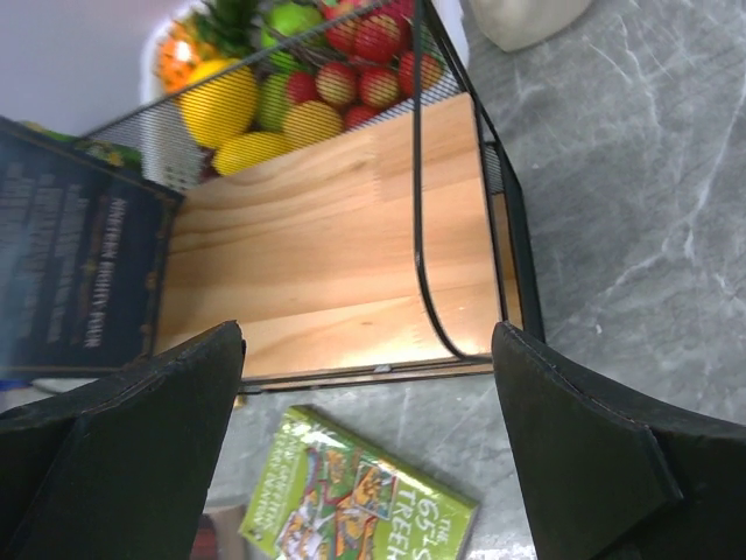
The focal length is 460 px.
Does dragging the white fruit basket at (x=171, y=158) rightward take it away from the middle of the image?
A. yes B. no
B
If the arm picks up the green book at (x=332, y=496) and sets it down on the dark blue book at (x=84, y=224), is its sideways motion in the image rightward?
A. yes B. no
B
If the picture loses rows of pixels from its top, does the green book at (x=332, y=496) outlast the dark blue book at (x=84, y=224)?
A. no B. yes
B
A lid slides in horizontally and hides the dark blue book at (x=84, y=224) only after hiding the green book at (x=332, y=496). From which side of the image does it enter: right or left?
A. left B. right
B
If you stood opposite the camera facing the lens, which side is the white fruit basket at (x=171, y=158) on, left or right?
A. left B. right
B
